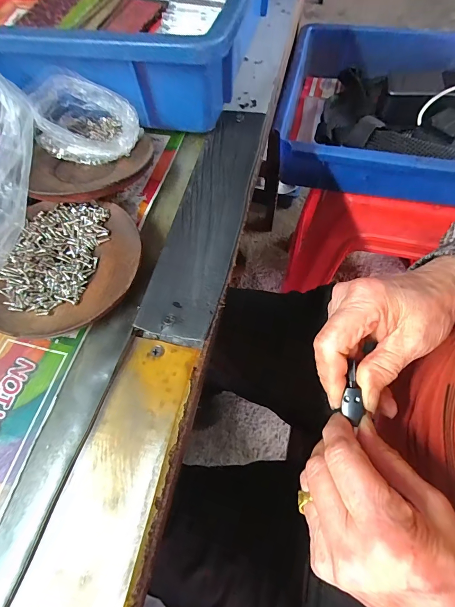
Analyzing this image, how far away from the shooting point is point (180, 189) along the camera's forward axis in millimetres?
274

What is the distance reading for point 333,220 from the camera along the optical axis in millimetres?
506

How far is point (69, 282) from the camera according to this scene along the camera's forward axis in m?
0.224

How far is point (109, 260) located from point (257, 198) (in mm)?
897

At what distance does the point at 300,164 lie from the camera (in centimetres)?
40.3

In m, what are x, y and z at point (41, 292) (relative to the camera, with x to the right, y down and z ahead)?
(-0.128, -0.008, 0.221)

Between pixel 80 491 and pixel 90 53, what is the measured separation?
28.9cm

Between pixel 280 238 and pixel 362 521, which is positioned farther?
pixel 280 238

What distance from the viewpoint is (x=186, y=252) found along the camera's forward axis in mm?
232

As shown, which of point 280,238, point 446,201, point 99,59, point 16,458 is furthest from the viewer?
point 280,238

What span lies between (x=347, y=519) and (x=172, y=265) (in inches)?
7.04

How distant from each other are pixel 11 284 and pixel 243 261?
80.9 centimetres

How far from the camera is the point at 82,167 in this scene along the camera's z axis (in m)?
0.271

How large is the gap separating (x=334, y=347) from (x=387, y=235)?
355 mm

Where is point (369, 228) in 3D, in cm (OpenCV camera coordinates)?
(21.1, -11.1, 47.5)

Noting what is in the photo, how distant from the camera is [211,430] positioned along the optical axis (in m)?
0.783

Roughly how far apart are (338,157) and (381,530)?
36.5cm

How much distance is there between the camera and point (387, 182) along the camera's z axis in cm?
40.1

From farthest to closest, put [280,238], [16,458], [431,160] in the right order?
[280,238]
[431,160]
[16,458]

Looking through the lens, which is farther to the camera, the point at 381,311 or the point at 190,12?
the point at 190,12

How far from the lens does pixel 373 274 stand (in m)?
0.966

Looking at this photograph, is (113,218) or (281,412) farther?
(281,412)

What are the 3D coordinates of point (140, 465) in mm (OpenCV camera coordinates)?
(-48, 89, 176)
